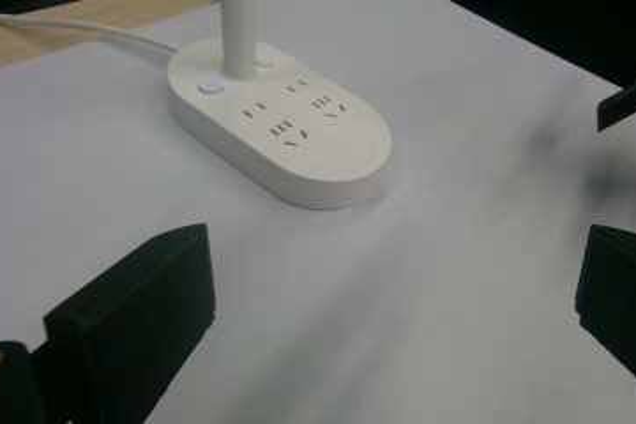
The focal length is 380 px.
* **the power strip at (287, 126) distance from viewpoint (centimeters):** 26.1
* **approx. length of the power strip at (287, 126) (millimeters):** 176
